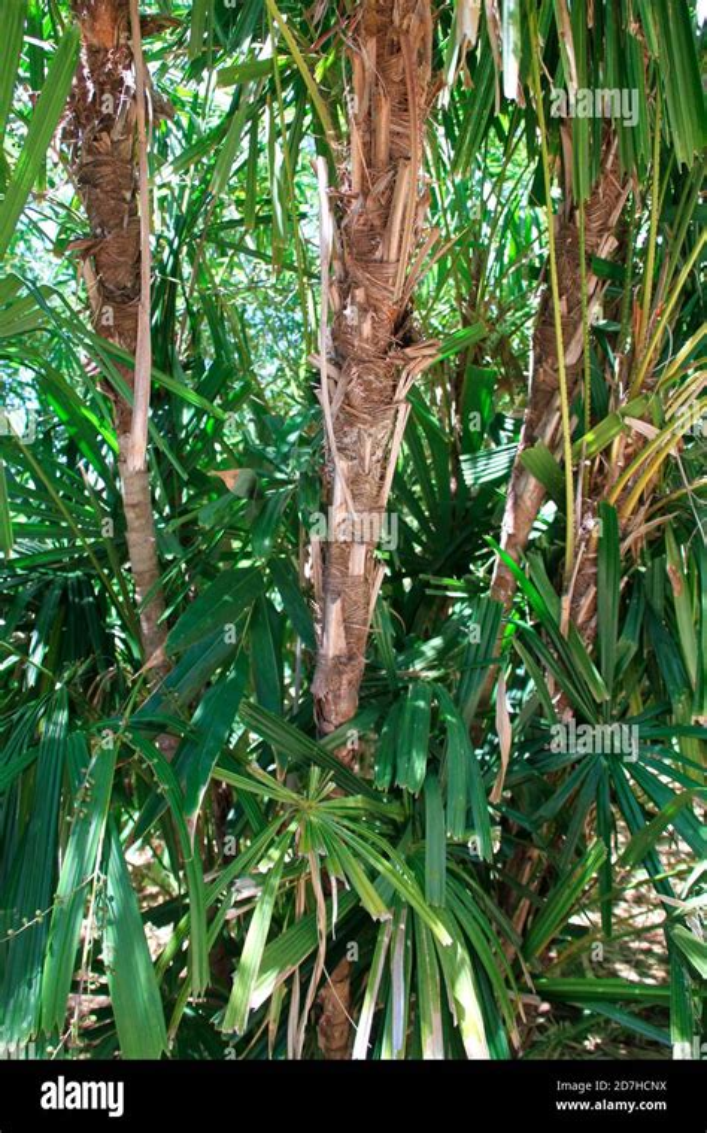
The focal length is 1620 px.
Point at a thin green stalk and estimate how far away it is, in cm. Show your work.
Position in the image: (557, 301)
Opposite edges: (534, 11), (566, 588)
Span in pixels = √((566 − 534)² + (588 − 11)²) = 578 px
True span ≈ 67.0 cm
Depth = focal length × true span ÷ span in pixels = 1620 × 67.0 ÷ 578 = 187.8 cm
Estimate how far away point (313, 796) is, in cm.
174.7
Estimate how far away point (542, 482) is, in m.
1.946
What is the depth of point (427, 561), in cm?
216.2
